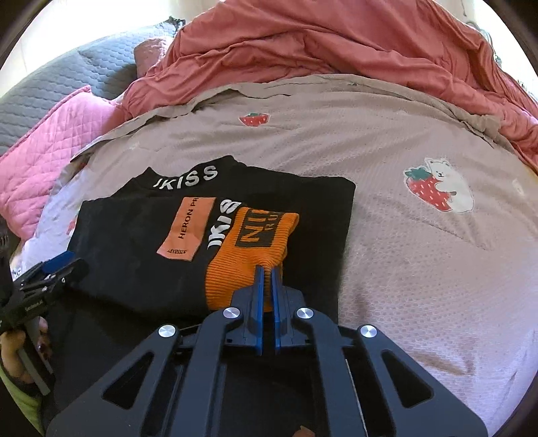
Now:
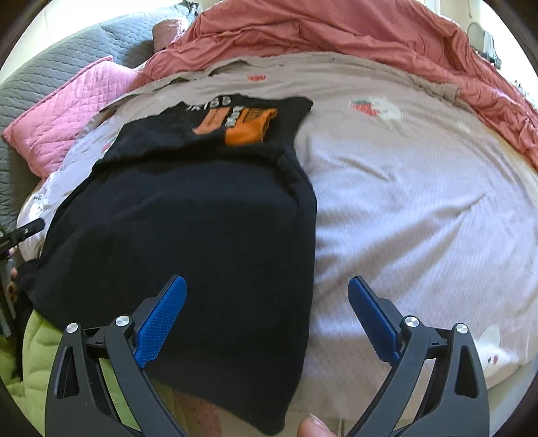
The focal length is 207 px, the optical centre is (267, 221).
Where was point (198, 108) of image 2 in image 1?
[170, 186]
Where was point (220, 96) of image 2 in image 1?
[201, 166]
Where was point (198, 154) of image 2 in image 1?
hidden
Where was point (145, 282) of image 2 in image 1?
out of view
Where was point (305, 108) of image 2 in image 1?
[348, 205]
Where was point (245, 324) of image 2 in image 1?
out of view
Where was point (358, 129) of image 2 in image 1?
[433, 254]
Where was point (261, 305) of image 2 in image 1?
out of view
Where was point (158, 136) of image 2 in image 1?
[111, 260]
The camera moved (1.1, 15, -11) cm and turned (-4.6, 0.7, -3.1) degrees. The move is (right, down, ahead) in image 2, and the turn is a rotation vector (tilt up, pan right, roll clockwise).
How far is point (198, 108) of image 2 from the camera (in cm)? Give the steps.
In image 1: (170, 186)
Lens distortion: too large to triangulate
Depth by eye ~ 34.5 cm
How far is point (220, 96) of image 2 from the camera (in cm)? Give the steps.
In image 1: (201, 166)
Lens distortion: too large to triangulate
Depth by eye ~ 34.2 cm
